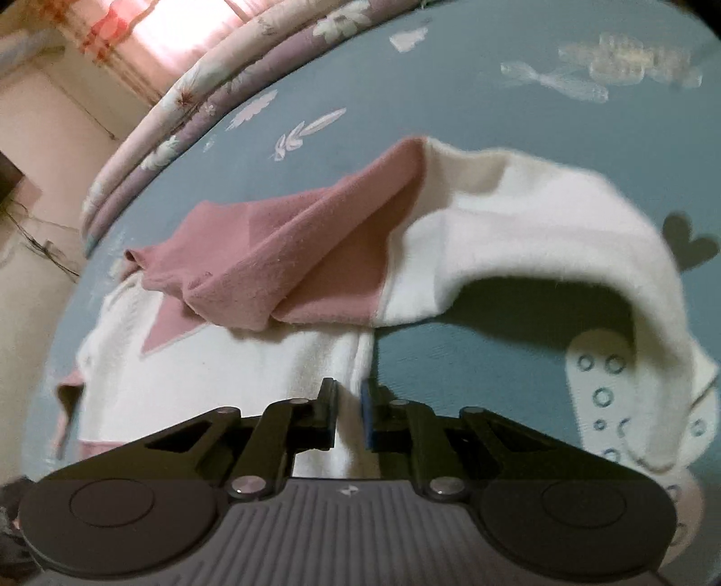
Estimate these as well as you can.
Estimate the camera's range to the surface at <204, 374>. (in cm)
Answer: Depth: 23.3 cm.
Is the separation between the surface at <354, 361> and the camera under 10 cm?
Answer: Nope.
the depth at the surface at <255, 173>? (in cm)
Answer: Around 39.0 cm.
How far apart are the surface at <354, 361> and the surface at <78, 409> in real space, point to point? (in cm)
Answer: 51.2 cm
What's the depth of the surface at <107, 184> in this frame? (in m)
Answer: That's 0.975 m.
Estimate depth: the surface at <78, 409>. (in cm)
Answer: It's roughly 39.1 cm from the lens.
